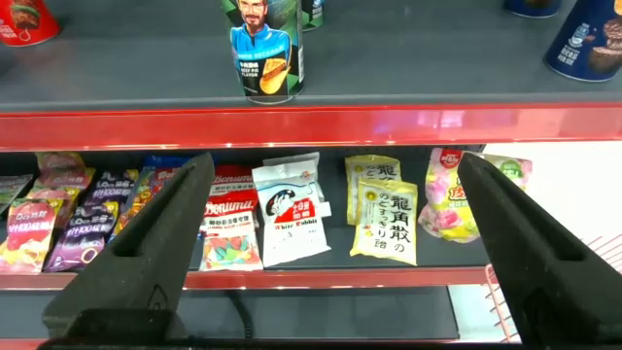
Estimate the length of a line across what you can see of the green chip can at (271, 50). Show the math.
True size ~ 6.0 cm
Edge pixels: (233, 52), (302, 50)
Apparent size = sqrt((302 - 233)**2 + (52 - 50)**2) = 69 px
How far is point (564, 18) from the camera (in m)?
0.417
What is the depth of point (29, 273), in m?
0.658
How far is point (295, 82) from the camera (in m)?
0.306
